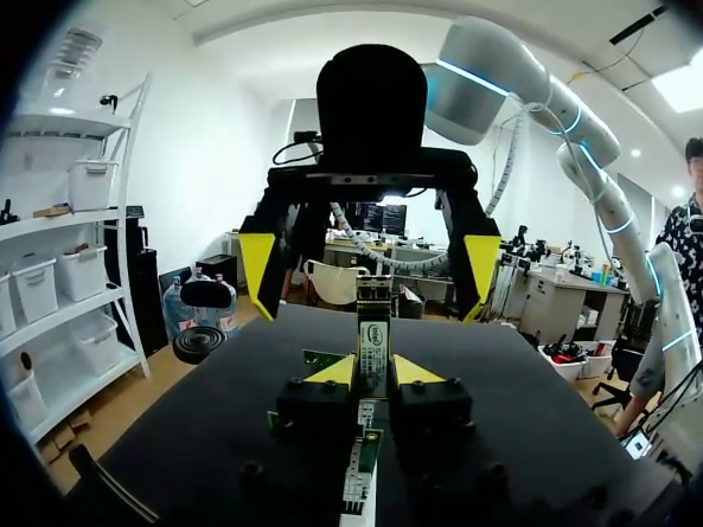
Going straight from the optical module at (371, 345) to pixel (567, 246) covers 352 centimeters.
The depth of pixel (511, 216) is 258 centimeters.
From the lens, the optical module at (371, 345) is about 11 centimeters away.
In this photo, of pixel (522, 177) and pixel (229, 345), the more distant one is pixel (522, 177).
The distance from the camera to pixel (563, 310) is 137 centimeters.
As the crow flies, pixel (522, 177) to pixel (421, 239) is 158 centimeters.
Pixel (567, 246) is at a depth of 230 centimeters.
